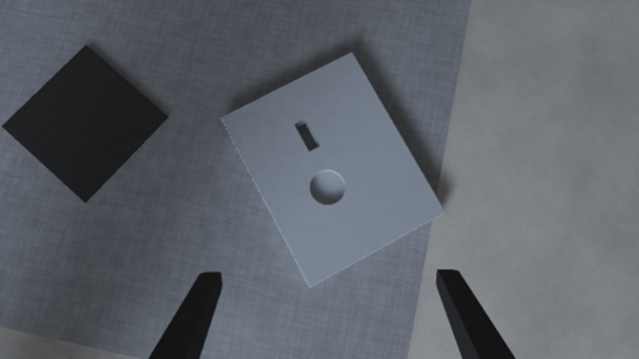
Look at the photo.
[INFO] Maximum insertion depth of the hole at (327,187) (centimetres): 0.5
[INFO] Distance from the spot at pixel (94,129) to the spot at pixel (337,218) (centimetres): 18.7
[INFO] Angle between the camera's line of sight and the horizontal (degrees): 81
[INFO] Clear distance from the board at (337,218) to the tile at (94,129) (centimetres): 4.0
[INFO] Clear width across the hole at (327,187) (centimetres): 2.5
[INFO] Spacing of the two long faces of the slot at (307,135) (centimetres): 0.9
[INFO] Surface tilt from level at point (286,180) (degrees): 0
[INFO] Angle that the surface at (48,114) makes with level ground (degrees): 0
